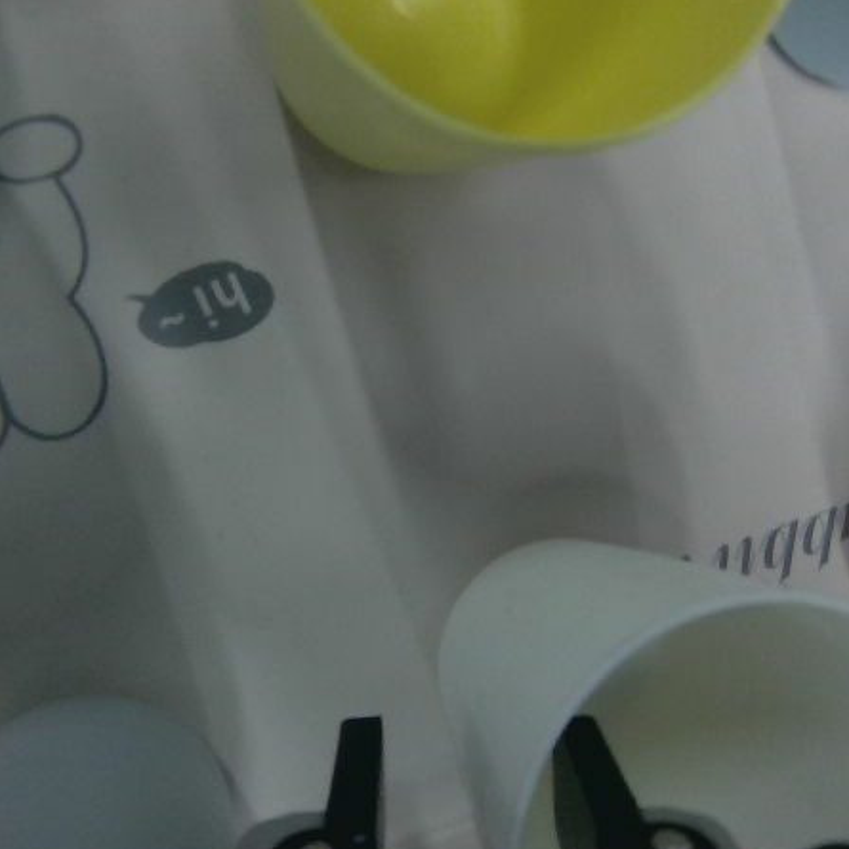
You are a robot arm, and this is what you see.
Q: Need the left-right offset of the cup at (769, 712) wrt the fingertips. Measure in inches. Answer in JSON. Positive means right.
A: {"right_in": 2.3}
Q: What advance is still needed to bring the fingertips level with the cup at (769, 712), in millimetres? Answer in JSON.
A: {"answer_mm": 13}
